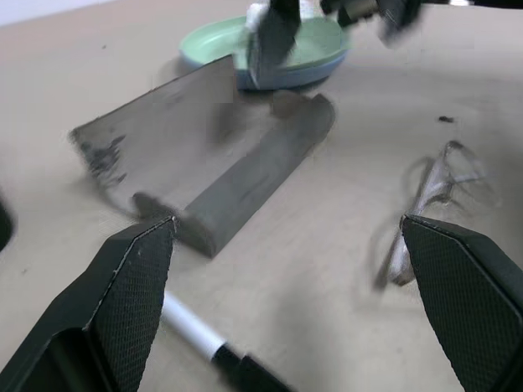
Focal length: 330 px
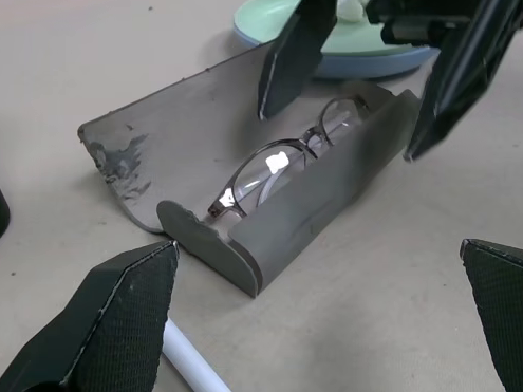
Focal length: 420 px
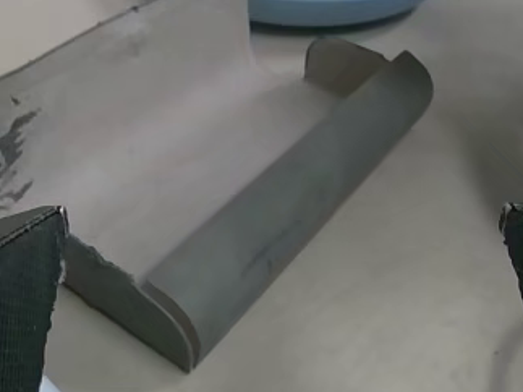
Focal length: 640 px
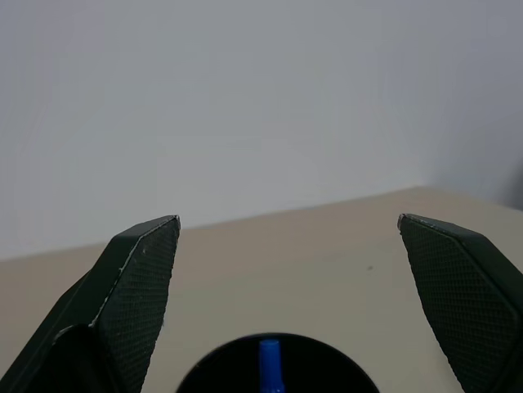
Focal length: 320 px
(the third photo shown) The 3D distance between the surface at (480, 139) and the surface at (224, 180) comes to eleven centimetres.
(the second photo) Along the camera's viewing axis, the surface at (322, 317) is seventeen centimetres out.
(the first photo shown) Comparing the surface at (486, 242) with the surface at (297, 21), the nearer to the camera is the surface at (486, 242).
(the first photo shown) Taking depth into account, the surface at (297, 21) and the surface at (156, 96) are eleven centimetres apart.
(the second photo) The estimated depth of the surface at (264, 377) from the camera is fifteen centimetres.
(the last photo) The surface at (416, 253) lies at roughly nine centimetres from the camera.
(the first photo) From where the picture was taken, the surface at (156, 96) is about twenty-three centimetres away.
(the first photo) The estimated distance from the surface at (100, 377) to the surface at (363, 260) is fifteen centimetres.
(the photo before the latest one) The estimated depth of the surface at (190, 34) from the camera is twenty-seven centimetres.
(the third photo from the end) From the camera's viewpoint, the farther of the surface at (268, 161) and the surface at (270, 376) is the surface at (268, 161).
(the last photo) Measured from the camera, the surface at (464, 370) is seven centimetres away.
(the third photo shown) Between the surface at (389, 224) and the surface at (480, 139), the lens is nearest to the surface at (389, 224).
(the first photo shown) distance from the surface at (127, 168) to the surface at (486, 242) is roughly twenty-two centimetres
